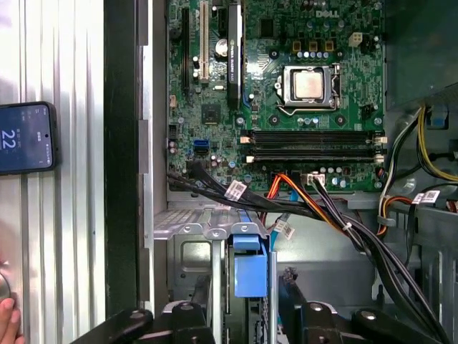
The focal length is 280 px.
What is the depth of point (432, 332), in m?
0.210
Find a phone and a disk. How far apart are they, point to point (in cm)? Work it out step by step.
Phone: pixel (25, 138), depth: about 31.9 cm
Disk: pixel (249, 268), depth: about 17.9 cm
Gap across the image: about 26.4 cm
Depth gap = 31.9 - 17.9 = 14.0 cm
Distance = sqrt(gap across the image^2 + depth gap^2) = sqrt(26.4^2 + 14.0^2) = 29.9 cm
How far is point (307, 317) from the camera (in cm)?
10.3
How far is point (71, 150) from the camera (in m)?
0.333
